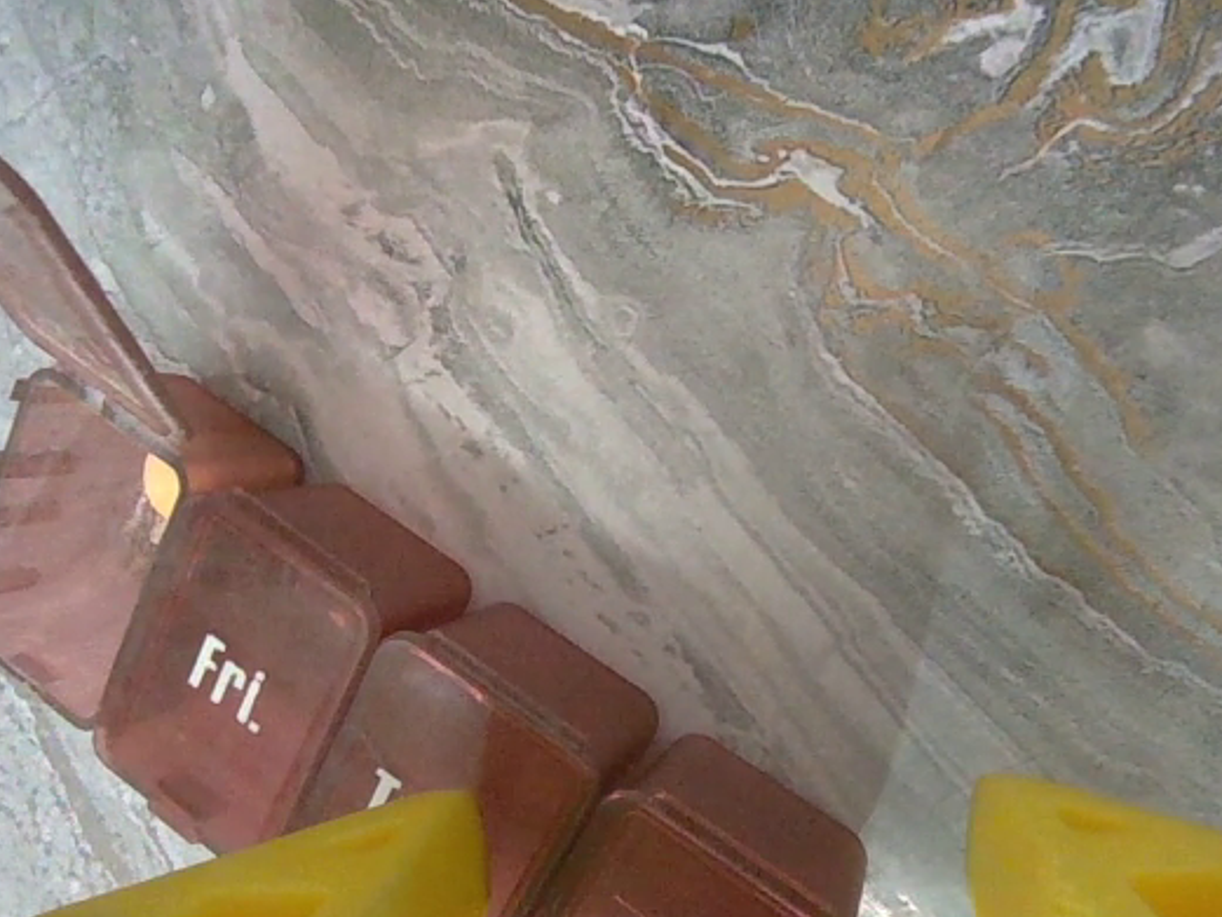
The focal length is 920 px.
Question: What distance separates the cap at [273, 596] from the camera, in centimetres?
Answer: Roughly 9.9 centimeters.

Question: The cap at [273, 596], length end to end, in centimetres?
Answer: That's around 4.2 centimeters.

